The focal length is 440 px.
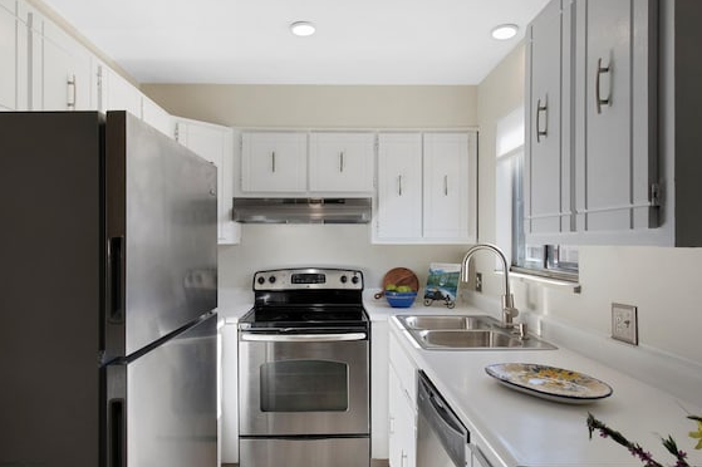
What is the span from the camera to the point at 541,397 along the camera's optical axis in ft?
3.81

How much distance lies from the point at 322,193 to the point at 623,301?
1853 millimetres

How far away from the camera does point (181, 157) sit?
4.39ft

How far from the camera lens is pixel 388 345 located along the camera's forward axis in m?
2.50

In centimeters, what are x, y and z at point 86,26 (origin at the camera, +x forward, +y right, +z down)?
(216, -132, -103)

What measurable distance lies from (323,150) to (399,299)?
3.60 ft

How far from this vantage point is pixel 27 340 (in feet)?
3.17

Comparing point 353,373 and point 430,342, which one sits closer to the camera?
point 430,342

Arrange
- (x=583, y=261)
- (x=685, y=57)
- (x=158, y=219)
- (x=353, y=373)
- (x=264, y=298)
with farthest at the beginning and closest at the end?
(x=264, y=298) > (x=353, y=373) > (x=583, y=261) > (x=158, y=219) > (x=685, y=57)

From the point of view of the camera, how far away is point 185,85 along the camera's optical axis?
9.87ft

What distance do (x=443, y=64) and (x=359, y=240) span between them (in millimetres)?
1258

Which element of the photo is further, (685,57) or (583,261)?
(583,261)

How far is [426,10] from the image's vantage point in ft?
6.73

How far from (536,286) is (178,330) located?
1.60 m

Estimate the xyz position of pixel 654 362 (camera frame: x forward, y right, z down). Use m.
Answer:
(1.30, 0.88, 0.38)

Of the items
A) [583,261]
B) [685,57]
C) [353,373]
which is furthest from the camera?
[353,373]

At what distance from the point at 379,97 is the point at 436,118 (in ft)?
1.37

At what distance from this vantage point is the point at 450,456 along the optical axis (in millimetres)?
1255

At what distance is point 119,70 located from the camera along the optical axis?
2.70 meters

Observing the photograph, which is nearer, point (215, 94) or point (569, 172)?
point (569, 172)

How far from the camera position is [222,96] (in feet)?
9.88

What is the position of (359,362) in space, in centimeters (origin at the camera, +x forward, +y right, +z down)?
(246, 5, 73)

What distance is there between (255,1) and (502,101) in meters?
1.48
